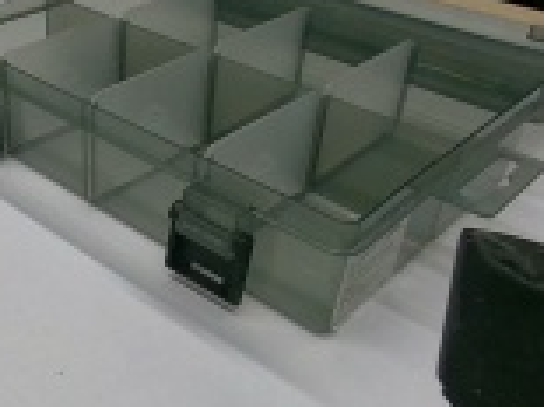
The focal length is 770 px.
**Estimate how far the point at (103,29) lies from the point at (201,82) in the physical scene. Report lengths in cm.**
4.9 centimetres.

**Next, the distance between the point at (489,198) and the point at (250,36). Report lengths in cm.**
11.7 centimetres.

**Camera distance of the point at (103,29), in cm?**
30.4 centimetres.

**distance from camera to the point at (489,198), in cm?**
23.7 centimetres.

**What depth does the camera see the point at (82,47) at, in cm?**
29.8 centimetres.

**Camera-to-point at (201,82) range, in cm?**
29.1 centimetres.

